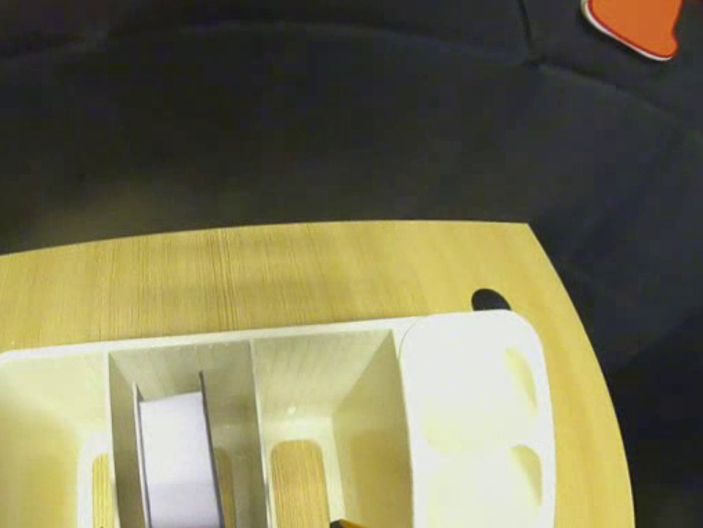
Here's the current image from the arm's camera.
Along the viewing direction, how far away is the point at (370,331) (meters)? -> 0.240m
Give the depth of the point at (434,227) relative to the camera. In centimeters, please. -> 59.7cm
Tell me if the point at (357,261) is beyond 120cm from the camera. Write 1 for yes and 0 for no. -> 0
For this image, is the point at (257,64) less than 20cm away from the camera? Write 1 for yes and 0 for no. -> 0
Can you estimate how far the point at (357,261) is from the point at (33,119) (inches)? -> 14.9in
